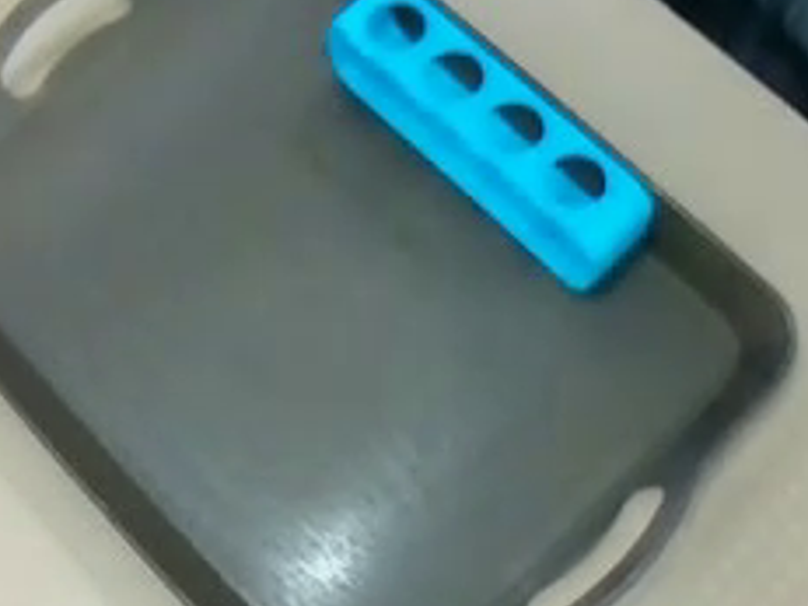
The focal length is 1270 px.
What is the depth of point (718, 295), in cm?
58.4
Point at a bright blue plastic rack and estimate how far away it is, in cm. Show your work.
Pixel: (431, 78)
Endpoints: (351, 5), (627, 253)
Apparent size = sqrt((627 - 351)^2 + (253 - 5)^2) = 371 px
True size ≈ 17.4 cm
Distance from the camera = focal length * true size / apparent size = 1270 * 17.4 / 371 = 59.6 cm
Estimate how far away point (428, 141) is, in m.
0.606
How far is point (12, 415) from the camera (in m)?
0.596
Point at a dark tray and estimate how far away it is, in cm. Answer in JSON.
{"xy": [362, 429], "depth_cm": 58.0}
